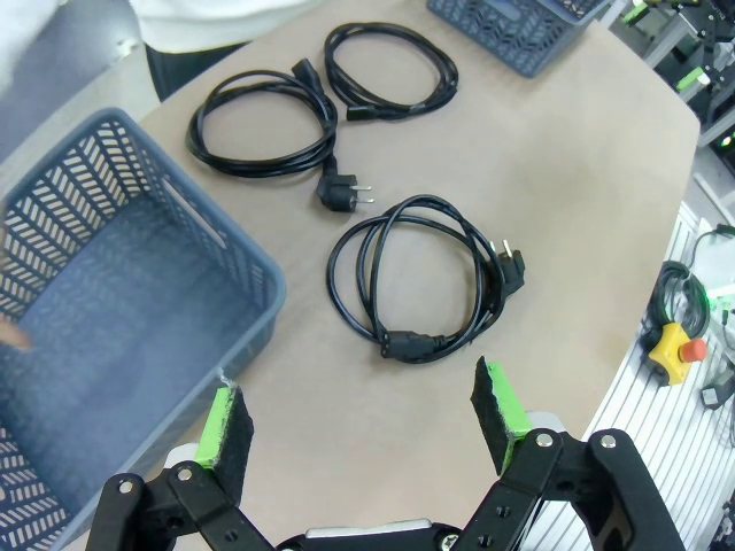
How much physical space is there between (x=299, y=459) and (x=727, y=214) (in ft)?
8.69

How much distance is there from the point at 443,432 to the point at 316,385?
0.410 ft

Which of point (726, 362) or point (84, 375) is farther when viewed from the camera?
point (726, 362)

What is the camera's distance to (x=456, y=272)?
41.3 centimetres

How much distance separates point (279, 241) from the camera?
1.280ft

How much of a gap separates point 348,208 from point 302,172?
0.225 feet

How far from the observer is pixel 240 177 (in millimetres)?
401

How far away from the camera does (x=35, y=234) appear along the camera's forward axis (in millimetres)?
275

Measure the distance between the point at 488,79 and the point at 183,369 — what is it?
0.51m

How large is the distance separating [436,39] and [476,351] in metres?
0.43

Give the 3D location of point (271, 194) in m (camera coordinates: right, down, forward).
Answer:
(-0.098, -0.087, 0.402)

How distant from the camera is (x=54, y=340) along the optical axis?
0.32 meters

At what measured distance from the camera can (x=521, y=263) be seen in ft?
1.31

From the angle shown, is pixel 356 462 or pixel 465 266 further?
pixel 465 266

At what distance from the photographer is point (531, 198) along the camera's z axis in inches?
18.03

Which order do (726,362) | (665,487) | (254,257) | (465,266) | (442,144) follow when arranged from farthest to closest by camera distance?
(726,362) → (665,487) → (442,144) → (465,266) → (254,257)

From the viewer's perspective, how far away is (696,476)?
21.60 inches

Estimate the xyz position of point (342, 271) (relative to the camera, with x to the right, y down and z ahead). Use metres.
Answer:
(-0.026, -0.010, 0.392)

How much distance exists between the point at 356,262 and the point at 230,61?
302mm

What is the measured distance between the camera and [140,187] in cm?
35.7

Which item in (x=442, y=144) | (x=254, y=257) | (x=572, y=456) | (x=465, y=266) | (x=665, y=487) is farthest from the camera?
(x=665, y=487)

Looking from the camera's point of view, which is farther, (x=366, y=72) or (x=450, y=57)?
(x=450, y=57)

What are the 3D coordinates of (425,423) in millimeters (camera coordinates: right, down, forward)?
(50, 129, 364)
